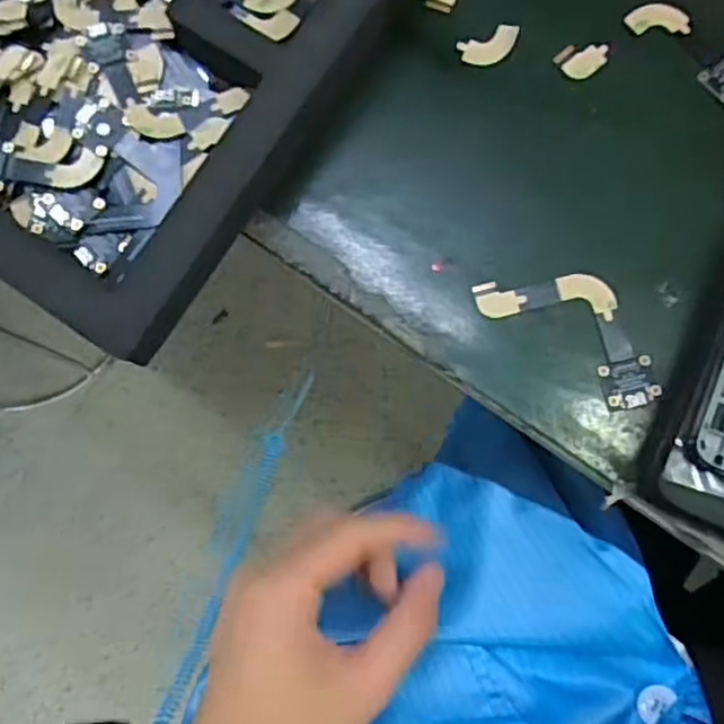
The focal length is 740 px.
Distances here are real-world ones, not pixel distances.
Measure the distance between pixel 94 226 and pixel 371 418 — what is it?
2.327 feet

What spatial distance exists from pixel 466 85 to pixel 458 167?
0.04m

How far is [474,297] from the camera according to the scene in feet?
0.99

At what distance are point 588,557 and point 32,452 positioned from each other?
88.3 cm

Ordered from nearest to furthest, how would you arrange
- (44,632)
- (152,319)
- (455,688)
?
(152,319) < (455,688) < (44,632)

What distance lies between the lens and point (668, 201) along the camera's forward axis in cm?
30.3

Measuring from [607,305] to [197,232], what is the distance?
16.3 cm

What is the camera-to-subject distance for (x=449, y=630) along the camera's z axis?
363 millimetres

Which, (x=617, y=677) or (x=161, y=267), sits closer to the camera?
(x=161, y=267)

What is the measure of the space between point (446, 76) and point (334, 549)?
0.21 metres

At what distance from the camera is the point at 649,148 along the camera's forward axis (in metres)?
0.31

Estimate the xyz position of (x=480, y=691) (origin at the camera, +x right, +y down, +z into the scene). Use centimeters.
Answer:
(5.6, 15.5, 34.7)

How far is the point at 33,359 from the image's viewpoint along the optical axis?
104.4cm

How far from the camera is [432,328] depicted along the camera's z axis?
0.30 metres

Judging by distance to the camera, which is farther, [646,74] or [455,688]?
[455,688]

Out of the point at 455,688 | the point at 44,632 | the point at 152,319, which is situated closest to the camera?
the point at 152,319

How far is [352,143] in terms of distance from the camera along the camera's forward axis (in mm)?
319

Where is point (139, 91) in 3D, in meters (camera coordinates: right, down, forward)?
(-0.092, -0.111, 0.304)

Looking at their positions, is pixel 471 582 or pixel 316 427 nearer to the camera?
pixel 471 582

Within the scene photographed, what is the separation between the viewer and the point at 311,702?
29.9 cm

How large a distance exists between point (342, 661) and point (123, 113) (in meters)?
0.24

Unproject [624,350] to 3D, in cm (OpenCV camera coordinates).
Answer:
(10.4, -0.5, 29.3)

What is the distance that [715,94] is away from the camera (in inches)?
11.91
